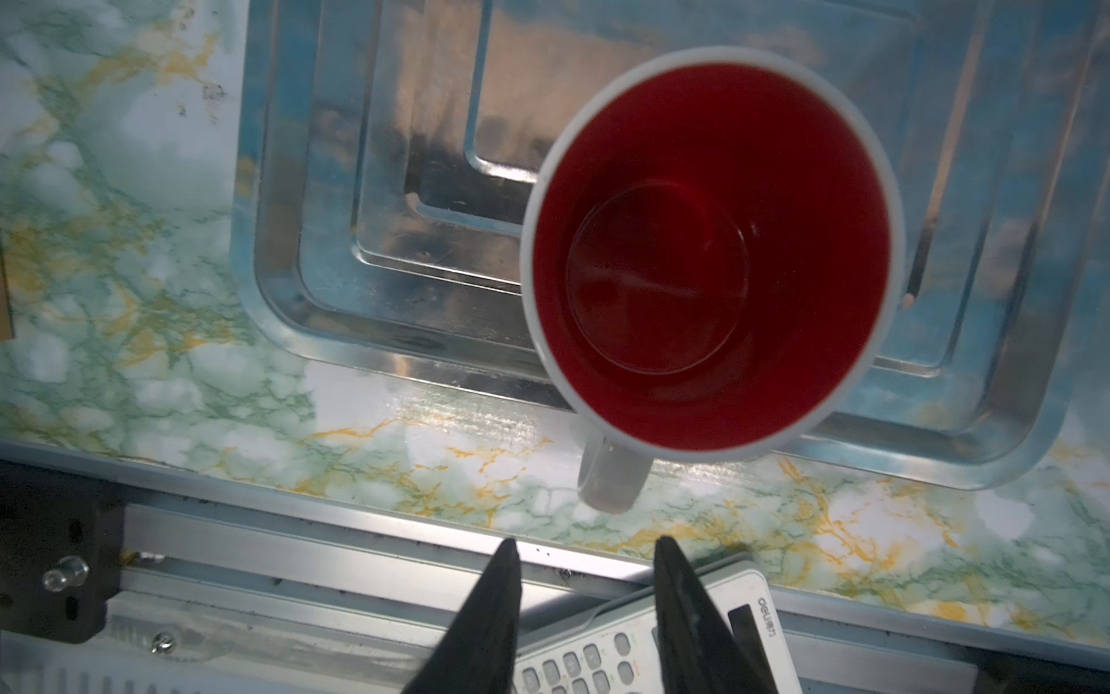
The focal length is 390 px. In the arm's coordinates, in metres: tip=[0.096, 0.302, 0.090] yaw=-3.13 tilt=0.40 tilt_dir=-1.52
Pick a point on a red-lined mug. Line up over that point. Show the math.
Red-lined mug: pixel (714, 237)
Where the gripper would land: (580, 447)
Error right in the picture ≈ 0.055 m
Error up in the picture ≈ 0.086 m
Picture right, in the arm's axes = (cos(yaw), sin(yaw)) = (cos(-3.13), sin(-3.13)) = (-1.000, -0.012)
Picture up, in the arm's axes = (-sin(yaw), cos(yaw)) = (0.012, -1.000)
Move = error right × picture right + error up × picture up = 0.055 × (-1.000, -0.012) + 0.086 × (0.012, -1.000) = (-0.054, -0.087) m
Goal = tip + move = (0.096, 0.302) + (-0.054, -0.087) = (0.042, 0.215) m
Length of the move = √((-0.054)² + (-0.087)²) = 0.102 m
Lined up already (within 0.02 m)? 0.102 ≥ 0.02, so no
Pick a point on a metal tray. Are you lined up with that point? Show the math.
Metal tray: pixel (410, 104)
Where the gripper would land: (580, 447)
Error right in the picture ≈ -0.075 m
Error up in the picture ≈ 0.140 m
Picture right, in the arm's axes = (cos(yaw), sin(yaw)) = (cos(-3.13), sin(-3.13)) = (-1.000, -0.012)
Picture up, in the arm's axes = (-sin(yaw), cos(yaw)) = (0.012, -1.000)
Move = error right × picture right + error up × picture up = -0.075 × (-1.000, -0.012) + 0.140 × (0.012, -1.000) = (0.077, -0.139) m
Goal = tip + move = (0.096, 0.302) + (0.077, -0.139) = (0.173, 0.163) m
Length of the move = √(0.077² + (-0.139)²) = 0.159 m
Lined up (within 0.02 m)? 0.159 ≥ 0.02, so no
